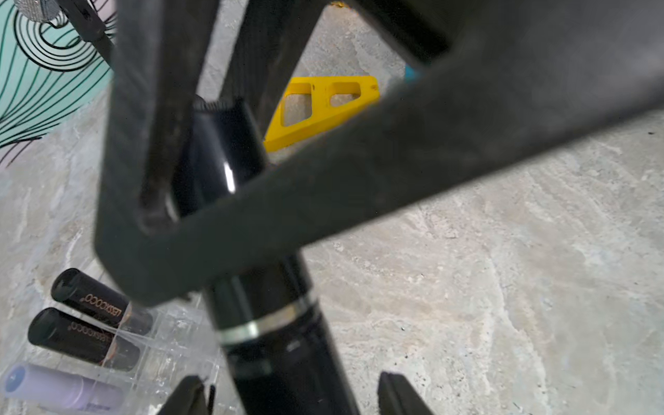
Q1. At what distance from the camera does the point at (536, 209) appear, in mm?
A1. 294 millimetres.

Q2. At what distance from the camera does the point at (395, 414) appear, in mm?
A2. 81 millimetres.

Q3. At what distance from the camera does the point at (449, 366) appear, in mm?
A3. 246 millimetres.

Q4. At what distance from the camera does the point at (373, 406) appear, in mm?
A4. 239 millimetres.

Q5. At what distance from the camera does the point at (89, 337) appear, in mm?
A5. 201 millimetres.

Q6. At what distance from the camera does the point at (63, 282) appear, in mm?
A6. 193 millimetres.

